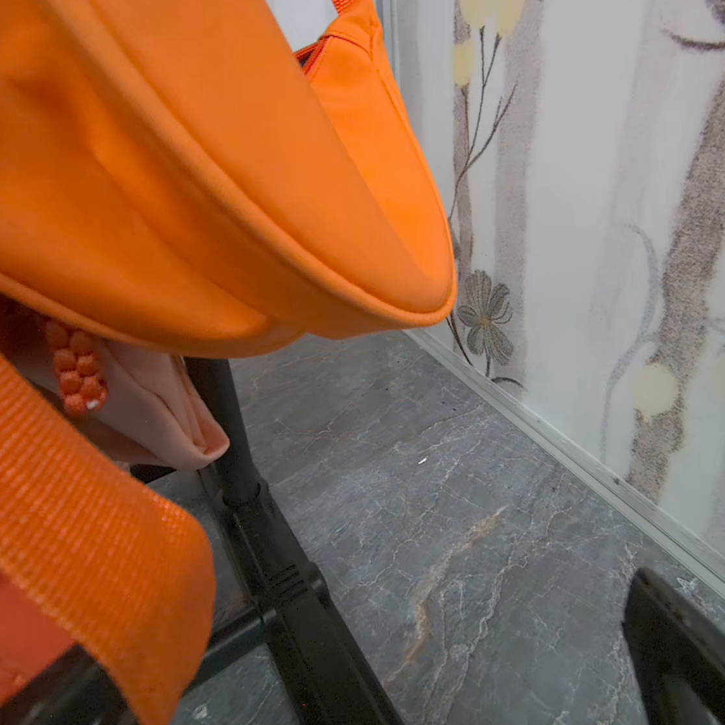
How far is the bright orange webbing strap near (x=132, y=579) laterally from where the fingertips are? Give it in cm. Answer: left by 4.7
